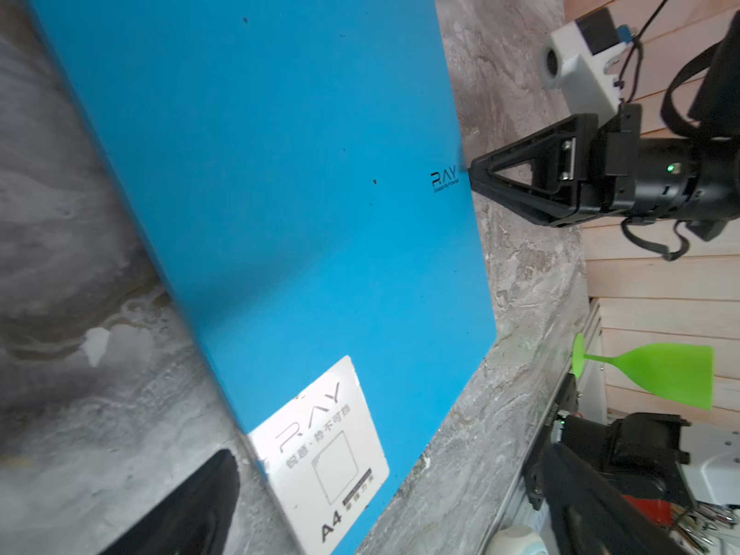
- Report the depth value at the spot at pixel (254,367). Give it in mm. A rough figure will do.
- About 131 mm.
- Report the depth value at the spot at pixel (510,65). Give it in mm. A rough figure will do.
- About 329 mm.
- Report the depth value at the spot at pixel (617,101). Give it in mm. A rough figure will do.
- About 226 mm.
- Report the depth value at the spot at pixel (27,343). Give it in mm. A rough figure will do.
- About 104 mm.
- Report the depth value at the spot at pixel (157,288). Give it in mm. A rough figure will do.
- About 126 mm.
